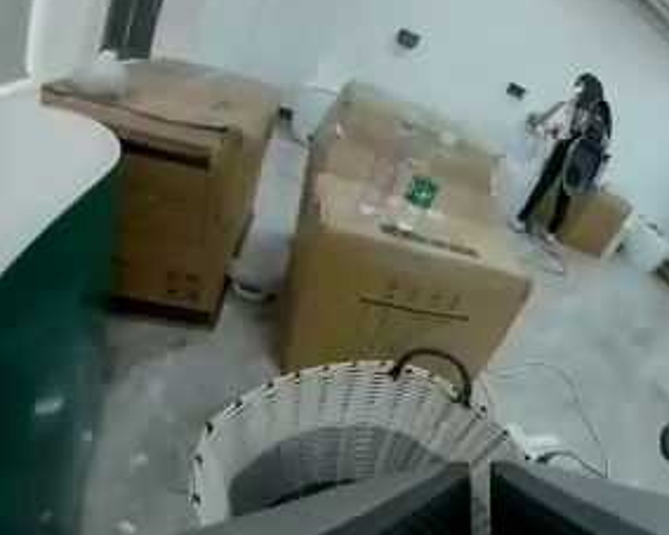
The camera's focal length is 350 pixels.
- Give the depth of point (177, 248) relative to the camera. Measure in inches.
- 33.8 inches
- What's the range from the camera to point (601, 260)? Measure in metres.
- 2.721 metres
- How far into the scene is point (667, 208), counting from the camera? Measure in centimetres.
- 303.3 centimetres
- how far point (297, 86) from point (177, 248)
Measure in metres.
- 2.567 metres
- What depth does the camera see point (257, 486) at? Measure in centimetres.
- 50.5 centimetres
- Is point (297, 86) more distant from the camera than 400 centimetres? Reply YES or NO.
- NO
